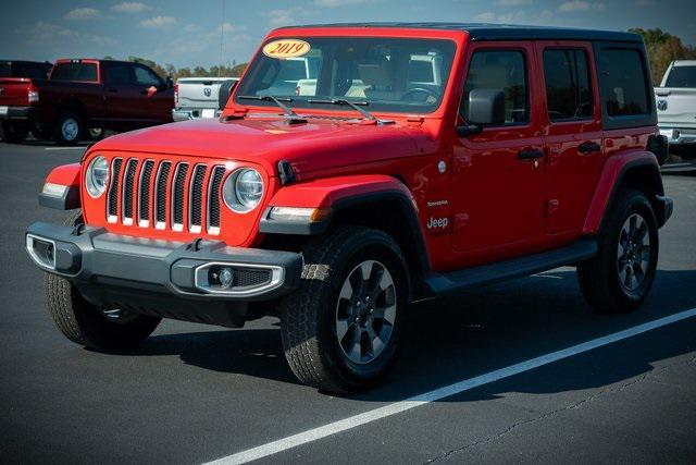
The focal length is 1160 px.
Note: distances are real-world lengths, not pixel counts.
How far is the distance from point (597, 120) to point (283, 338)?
3453mm

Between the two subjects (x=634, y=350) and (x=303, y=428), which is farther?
(x=634, y=350)

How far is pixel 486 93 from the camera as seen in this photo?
265 inches

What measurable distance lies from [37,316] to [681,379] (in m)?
4.21

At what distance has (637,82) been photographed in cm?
893

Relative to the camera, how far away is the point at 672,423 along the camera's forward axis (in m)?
5.75

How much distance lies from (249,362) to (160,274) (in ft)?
4.19

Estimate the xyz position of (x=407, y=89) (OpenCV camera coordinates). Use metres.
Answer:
(0.36, -0.87, 7.05)

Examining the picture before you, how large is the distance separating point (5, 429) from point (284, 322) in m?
1.42

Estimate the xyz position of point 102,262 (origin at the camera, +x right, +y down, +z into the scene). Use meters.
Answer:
(-1.25, 0.15, 5.90)

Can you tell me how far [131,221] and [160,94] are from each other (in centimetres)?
2209

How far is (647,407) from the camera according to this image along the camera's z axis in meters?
5.99

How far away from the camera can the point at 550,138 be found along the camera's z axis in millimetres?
7684

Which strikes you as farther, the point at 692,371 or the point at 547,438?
the point at 692,371

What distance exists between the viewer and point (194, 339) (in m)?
7.37

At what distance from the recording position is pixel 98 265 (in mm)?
5918

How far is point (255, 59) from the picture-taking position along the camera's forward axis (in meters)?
7.85

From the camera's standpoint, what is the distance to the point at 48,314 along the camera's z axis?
26.1 feet

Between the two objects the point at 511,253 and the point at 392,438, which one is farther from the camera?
the point at 511,253

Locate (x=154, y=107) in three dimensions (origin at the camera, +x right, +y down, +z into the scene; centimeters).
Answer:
(-459, -297, 2758)

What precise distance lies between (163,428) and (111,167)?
5.09 feet
